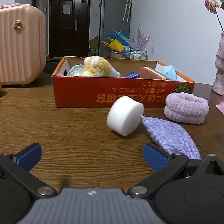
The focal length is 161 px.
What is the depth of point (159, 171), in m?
0.074
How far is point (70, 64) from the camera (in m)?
0.516
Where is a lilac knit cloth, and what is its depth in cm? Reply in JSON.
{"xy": [171, 133], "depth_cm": 19.7}
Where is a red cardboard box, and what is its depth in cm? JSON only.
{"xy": [115, 93], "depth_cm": 32.7}
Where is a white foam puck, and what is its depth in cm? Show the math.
Pixel: (124, 115)
Edge pixels: (116, 132), (133, 99)
Apparent span = sqrt((133 - 116)^2 + (132 - 99)^2) = 37 px
Actual span ≈ 5.6 cm
Depth = focal length * actual span / apparent span = 161 * 5.6 / 37 = 24.4 cm
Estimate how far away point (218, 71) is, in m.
0.473
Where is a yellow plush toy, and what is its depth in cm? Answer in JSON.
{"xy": [98, 67], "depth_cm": 34.2}
